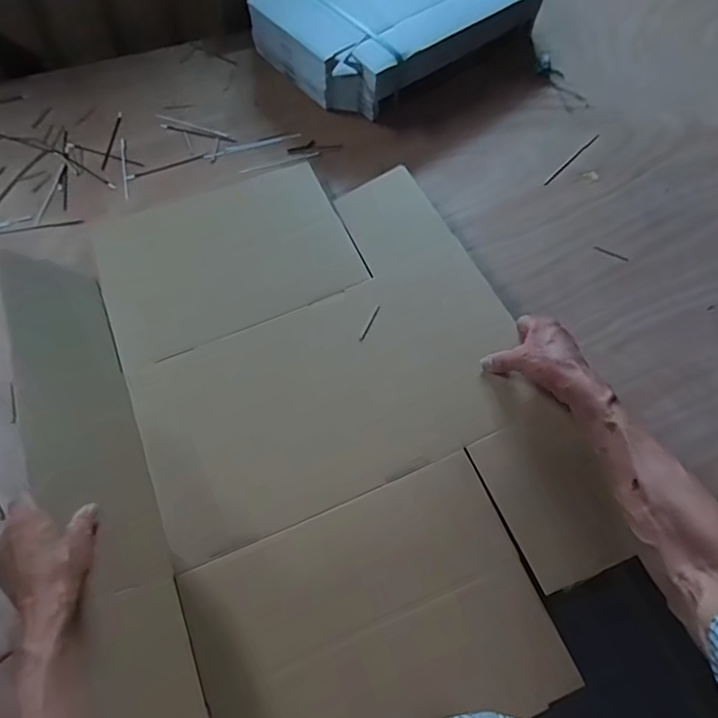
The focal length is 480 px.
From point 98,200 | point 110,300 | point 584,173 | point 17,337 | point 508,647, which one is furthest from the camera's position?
point 584,173

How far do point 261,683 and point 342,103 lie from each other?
3.037 feet

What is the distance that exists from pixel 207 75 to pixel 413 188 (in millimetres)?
507

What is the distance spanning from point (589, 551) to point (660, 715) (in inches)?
6.18

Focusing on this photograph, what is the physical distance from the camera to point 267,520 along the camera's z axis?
574 mm

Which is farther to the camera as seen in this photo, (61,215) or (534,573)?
(61,215)

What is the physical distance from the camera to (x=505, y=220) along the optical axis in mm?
860

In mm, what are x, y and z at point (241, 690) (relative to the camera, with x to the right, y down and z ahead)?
(-127, 361, 494)

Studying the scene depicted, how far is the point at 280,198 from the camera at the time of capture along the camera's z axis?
0.832 metres

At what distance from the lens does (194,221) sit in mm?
818

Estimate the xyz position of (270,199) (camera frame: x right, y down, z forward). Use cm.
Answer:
(-15.1, -26.7, 83.4)

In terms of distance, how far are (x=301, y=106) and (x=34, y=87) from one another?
1.667 ft

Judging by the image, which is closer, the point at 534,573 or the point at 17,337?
the point at 534,573

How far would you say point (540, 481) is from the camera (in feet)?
1.846

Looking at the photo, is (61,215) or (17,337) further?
(61,215)

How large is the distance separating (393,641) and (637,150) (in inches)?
36.84

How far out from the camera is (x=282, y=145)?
2.945ft

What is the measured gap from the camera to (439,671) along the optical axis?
1.706ft

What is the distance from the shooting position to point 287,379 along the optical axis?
62.5 centimetres

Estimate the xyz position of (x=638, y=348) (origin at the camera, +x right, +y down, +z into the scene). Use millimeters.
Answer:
(426, -13, 732)

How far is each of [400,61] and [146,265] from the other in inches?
21.68

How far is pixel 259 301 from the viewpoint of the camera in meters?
0.756

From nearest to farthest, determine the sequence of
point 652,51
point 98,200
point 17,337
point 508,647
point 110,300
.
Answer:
point 508,647, point 17,337, point 110,300, point 98,200, point 652,51
